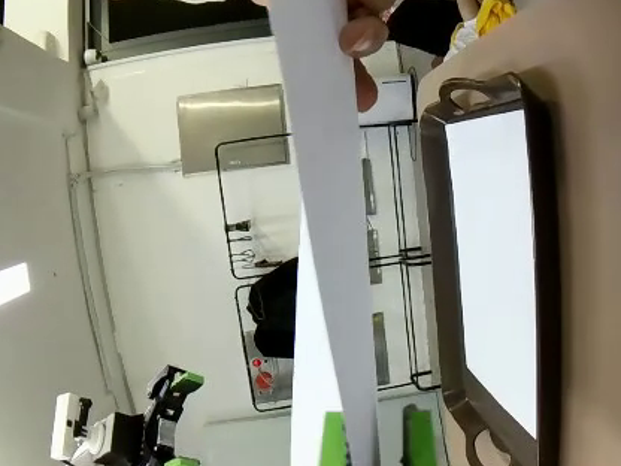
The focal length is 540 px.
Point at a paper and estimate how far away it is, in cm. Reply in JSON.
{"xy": [484, 145], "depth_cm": 50.0}
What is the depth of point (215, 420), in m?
4.41
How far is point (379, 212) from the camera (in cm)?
422.4
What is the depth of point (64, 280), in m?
3.36
